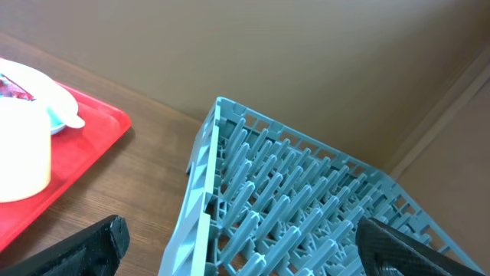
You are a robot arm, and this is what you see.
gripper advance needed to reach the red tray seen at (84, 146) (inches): 9.7
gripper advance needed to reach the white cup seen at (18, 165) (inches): 5.0
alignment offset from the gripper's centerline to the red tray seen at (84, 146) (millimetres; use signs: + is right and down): (-231, 89)
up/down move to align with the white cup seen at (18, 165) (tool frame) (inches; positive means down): 2.0
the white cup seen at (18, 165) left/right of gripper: left
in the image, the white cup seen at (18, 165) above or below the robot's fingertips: above
